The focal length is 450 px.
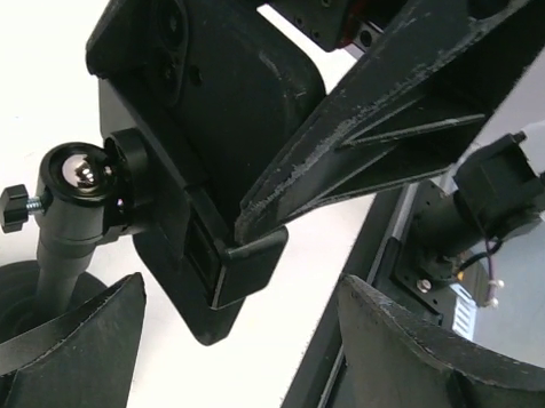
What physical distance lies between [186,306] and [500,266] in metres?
0.54

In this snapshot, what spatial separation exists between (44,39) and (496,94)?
39.9 cm

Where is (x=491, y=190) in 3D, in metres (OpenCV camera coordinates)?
(0.206, -0.012, 0.436)

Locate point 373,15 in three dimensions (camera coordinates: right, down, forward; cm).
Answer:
(3.5, -6.6, 16.5)

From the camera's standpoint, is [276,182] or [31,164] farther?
[31,164]

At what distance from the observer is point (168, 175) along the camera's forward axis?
0.472ft

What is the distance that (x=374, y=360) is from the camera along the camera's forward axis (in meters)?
0.10

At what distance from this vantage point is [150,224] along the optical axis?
0.17 meters

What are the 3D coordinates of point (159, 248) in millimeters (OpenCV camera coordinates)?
(-46, 18, 181)

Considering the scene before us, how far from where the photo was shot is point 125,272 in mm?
317

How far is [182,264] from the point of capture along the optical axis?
165 millimetres

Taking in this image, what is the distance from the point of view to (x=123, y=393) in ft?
0.39

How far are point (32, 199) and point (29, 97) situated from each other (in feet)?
0.86

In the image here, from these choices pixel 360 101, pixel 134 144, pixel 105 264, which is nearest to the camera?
pixel 360 101

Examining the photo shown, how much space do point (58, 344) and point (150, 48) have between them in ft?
0.35

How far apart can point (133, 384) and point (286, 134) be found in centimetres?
22.8

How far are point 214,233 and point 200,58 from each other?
0.171 ft

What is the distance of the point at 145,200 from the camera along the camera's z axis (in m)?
0.15

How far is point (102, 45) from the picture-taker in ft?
0.48

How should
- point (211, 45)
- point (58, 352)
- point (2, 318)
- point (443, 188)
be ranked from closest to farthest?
point (58, 352) < point (211, 45) < point (2, 318) < point (443, 188)

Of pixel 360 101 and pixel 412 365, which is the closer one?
pixel 412 365

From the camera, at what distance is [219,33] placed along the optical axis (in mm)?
125

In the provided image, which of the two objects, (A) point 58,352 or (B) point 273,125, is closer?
(A) point 58,352
